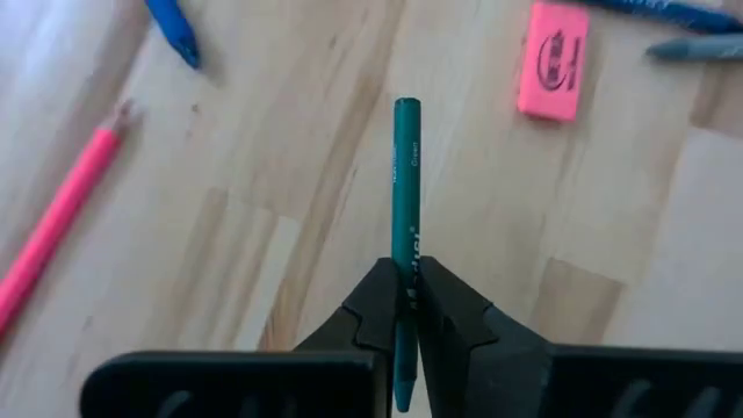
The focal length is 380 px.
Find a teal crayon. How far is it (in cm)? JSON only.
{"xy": [406, 144], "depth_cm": 9.7}
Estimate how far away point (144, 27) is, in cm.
15.7
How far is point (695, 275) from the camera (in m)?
0.147
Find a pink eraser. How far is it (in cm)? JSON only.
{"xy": [558, 24], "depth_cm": 15.5}
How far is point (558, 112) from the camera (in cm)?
15.0
